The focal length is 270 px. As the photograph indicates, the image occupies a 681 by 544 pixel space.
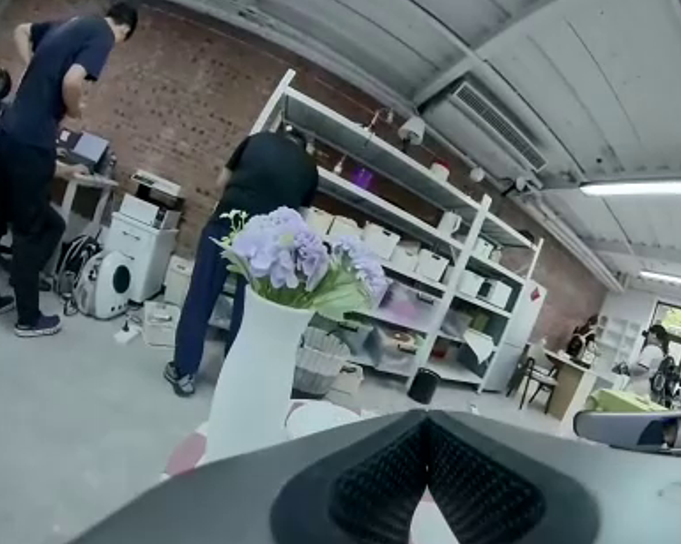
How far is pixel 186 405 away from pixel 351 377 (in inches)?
43.37

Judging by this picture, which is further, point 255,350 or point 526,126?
point 526,126

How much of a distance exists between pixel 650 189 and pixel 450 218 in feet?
6.16

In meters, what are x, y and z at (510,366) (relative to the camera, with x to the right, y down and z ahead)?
(2.021, 1.185, 2.693)

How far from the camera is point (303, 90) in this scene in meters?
2.40

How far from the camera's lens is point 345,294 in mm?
284

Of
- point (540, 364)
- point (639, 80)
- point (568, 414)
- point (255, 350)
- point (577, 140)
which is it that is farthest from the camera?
point (540, 364)

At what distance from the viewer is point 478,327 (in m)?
2.76

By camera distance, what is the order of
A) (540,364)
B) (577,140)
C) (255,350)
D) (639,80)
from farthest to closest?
(540,364), (577,140), (639,80), (255,350)

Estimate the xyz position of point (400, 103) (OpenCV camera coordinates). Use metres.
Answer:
(0.513, -1.719, 2.428)

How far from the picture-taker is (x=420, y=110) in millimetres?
2547

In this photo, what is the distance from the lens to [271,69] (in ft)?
7.58

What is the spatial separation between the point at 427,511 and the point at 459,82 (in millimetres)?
2745

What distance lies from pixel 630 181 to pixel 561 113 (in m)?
0.89

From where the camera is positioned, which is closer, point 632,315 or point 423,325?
point 423,325

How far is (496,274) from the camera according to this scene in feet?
8.72

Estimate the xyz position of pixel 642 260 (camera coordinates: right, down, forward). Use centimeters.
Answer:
(457.7, -25.9, 243.3)

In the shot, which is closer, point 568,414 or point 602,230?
point 568,414

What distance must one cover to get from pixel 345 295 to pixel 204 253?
3.877ft

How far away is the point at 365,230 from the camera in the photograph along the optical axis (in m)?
2.16

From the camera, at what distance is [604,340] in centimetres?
354.6

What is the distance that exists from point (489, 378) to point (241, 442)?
3148 mm

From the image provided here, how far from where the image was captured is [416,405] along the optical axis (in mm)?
2019
